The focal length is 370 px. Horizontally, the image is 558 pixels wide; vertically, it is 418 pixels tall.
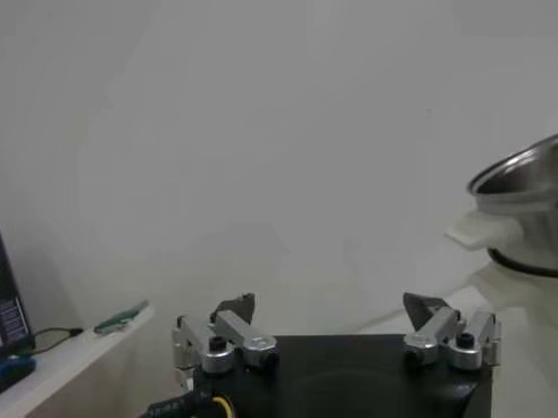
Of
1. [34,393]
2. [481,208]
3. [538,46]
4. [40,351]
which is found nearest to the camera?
[481,208]

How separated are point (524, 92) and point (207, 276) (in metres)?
0.669

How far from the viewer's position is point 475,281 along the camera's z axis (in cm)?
37.3

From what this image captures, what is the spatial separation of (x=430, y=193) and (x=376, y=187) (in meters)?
0.097

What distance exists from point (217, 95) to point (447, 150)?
1.404ft

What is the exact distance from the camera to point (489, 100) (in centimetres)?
61.9

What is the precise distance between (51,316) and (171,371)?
11.00 inches

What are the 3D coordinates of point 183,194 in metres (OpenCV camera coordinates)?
(-0.182, -0.027, 0.735)

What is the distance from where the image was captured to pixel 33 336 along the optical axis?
2.368ft

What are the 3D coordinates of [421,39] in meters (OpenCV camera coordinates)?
(0.246, -0.294, 0.627)

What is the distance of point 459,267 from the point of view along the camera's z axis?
66.0 centimetres

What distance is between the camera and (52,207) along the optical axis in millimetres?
787

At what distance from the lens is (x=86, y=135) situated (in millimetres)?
756

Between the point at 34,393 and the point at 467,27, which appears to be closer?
the point at 34,393

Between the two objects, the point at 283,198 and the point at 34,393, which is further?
the point at 283,198

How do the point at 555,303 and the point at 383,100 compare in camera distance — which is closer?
the point at 555,303

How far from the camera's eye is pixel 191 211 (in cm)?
73.6

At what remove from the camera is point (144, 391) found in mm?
802

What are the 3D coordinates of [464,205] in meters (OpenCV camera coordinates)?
(0.334, -0.007, 0.646)

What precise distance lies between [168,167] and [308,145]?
10.68 inches

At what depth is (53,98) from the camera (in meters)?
0.759

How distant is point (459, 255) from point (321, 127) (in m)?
0.344

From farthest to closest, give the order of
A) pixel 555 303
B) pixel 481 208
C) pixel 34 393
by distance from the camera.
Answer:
pixel 34 393
pixel 481 208
pixel 555 303
